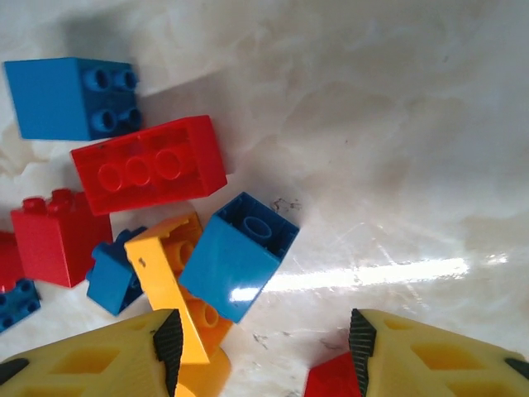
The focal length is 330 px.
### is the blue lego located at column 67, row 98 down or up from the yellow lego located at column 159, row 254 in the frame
up

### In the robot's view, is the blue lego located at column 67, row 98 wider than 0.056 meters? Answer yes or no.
No

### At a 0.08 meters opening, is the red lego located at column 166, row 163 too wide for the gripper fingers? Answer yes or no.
No

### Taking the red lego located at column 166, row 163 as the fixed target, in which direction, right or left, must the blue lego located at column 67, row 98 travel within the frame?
right

